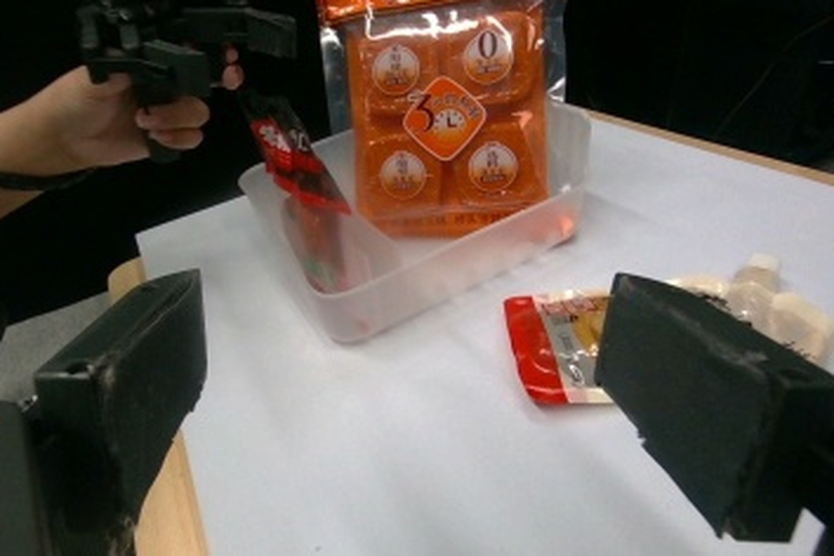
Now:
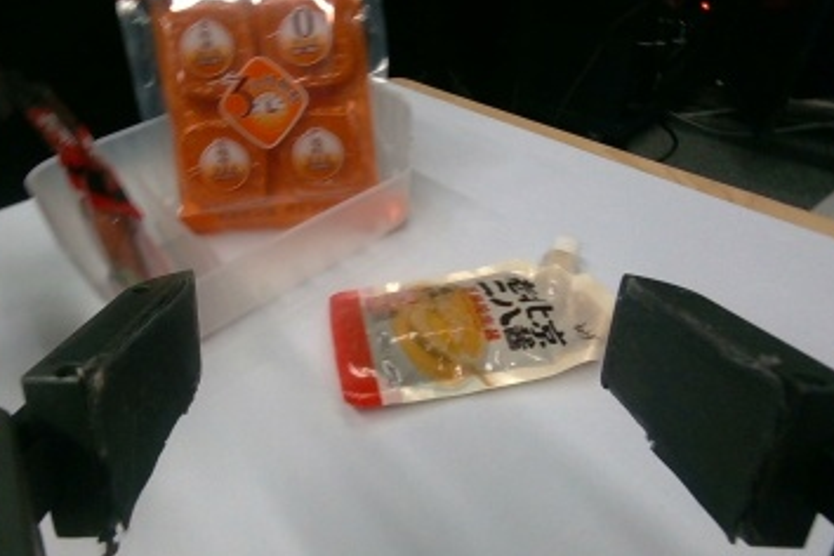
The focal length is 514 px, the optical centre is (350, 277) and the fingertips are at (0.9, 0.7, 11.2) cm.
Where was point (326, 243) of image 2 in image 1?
[496, 252]
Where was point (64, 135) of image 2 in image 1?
[281, 141]
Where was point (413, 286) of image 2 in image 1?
[591, 294]
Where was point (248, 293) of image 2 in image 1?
[423, 293]
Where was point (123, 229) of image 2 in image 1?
[324, 228]
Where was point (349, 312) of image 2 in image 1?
[526, 315]
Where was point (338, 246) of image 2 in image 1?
[508, 255]
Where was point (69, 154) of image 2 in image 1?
[281, 159]
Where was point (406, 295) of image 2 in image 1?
[584, 303]
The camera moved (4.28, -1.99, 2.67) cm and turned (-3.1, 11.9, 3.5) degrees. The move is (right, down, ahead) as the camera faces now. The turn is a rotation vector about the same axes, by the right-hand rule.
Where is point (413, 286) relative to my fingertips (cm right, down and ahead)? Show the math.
Same point in image 1: (591, 294)
Lens distortion: small
With the camera's turn undone = (591, 294) rotated by (3.1, -11.9, -3.5) degrees = (471, 255)
Parallax in x = 471 − 413 = 58 px
Pixels from centre = 471 − 350 = 121 px
Depth = (focal length × move right − pixels from centre × move ahead) / parallax = (514 × 4.28 − 121 × 2.67) / 58 = (2199.92 − 323.07) / 58 = 1876.85 / 58 = 32.4 cm
Right of the camera = (x − centre x) × depth / focal length = (413 − 350) × 32.4 / 514 = 4.0 cm
Down from the camera = (y − centre y) × depth / focal length = (286 − 277) × 32.4 / 514 = 0.6 cm
Offset = (right, down, depth) − fingertips = (4.0, 0.6, 32.4) − (0.9, 0.7, 11.2) = (3.1, -0.1, 21.2) cm
Would closing now pinch that exact spot? no
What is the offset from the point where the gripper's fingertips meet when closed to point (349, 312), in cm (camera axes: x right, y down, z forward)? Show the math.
Same point in image 1: (526, 315)
Lens distortion: small
With the camera's turn undone = (526, 315) rotated by (3.1, -11.9, -3.5) degrees = (414, 279)
Parallax in x = 414 − 349 = 65 px
Pixels from centre = 414 − 350 = 64 px
Depth = (focal length × move right − pixels from centre × move ahead) / parallax = (514 × 4.28 − 64 × 2.67) / 65 = (2199.92 − 170.88) / 65 = 2029.04 / 65 = 31.2 cm
Right of the camera = (x − centre x) × depth / focal length = (349 − 350) × 31.2 / 514 = -0.1 cm
Down from the camera = (y − centre y) × depth / focal length = (312 − 277) × 31.2 / 514 = 2.1 cm
Offset = (right, down, depth) − fingertips = (-0.1, 2.1, 31.2) − (0.9, 0.7, 11.2) = (-1.0, 1.4, 20.0) cm
Would closing now pinch that exact spot? no
